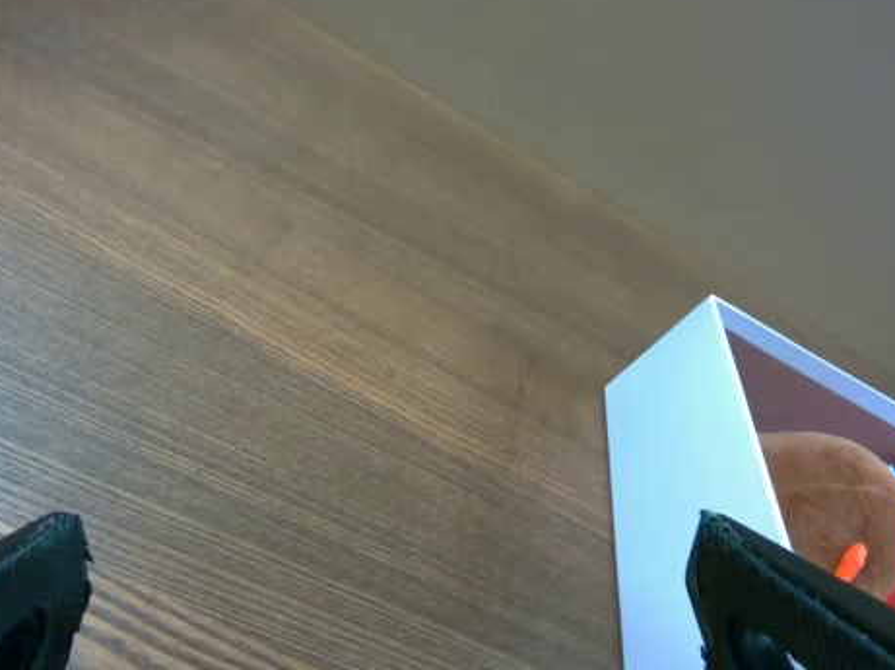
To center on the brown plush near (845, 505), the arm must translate right.
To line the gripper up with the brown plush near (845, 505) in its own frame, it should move 21.8 centimetres right and 13.9 centimetres down.
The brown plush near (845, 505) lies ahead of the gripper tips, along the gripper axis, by 15.9 centimetres.
